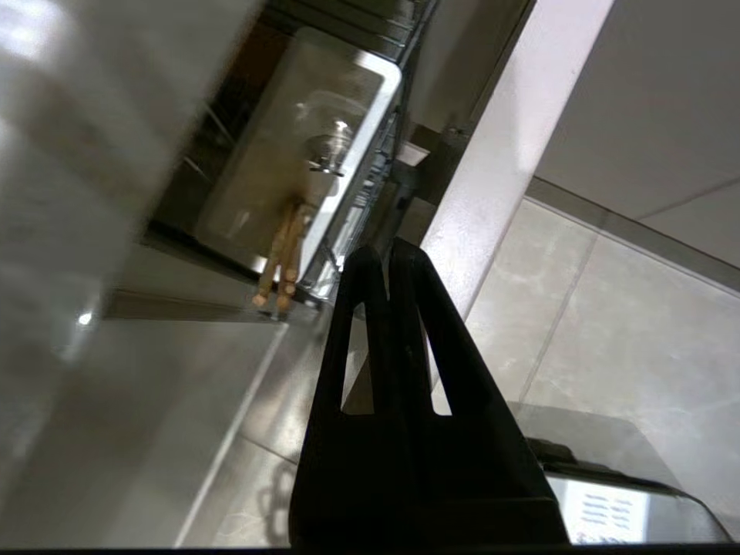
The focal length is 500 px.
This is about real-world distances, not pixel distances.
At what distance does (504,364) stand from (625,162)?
40.3 centimetres

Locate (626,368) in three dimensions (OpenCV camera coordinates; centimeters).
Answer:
(44.2, 15.7, 88.6)

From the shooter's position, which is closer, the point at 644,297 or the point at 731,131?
the point at 731,131

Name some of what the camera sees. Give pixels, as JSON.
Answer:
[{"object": "white utensil cup", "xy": [307, 154]}, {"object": "chopsticks", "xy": [280, 257]}, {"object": "pull-out dish rack", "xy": [385, 165]}]

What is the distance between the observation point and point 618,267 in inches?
35.12

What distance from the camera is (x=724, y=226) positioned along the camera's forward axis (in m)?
0.727

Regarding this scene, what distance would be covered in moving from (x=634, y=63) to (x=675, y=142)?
142 mm

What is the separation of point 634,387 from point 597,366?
0.229ft

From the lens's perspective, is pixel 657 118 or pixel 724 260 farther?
pixel 724 260

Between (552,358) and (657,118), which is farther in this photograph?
(552,358)

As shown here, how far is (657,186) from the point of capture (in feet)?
2.261

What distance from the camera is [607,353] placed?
89.0cm

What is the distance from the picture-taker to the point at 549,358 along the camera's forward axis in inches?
35.46

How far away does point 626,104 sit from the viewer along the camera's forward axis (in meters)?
0.545

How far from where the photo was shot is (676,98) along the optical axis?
507mm

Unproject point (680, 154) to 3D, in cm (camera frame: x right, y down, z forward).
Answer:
(35.7, -14.2, 59.6)

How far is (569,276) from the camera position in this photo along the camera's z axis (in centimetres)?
89.7

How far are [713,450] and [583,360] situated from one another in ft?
0.849
